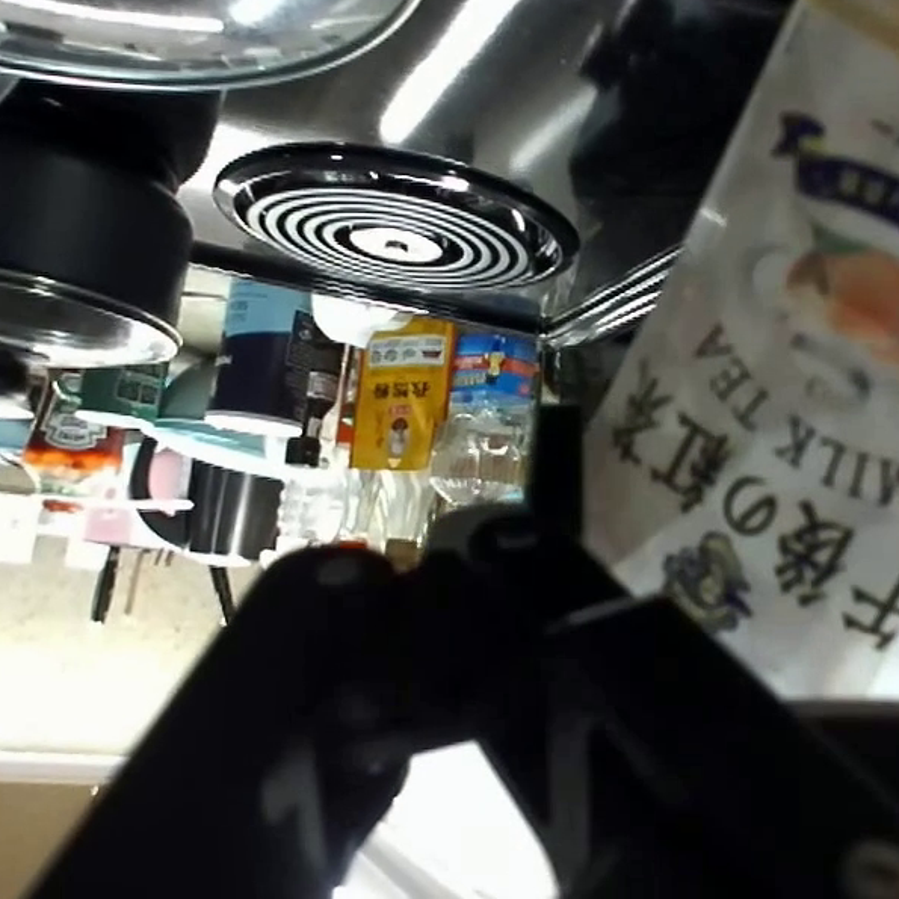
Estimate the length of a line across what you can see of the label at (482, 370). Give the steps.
Actual size ≈ 7.4 cm
Endpoints: (452, 370), (537, 370)
Size in the image = 537 − 452 = 85 px
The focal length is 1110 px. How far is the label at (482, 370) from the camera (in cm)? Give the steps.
Depth = focal length × actual size / size in the image = 1110 × 7.4 / 85 = 96.6 cm
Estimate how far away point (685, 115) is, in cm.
52.6
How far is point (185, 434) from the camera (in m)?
1.265
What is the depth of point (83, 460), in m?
1.333
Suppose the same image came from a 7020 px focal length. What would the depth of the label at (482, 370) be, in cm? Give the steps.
Depth = focal length × actual size / size in the image = 7020 × 7.4 / 85 = 611.2 cm
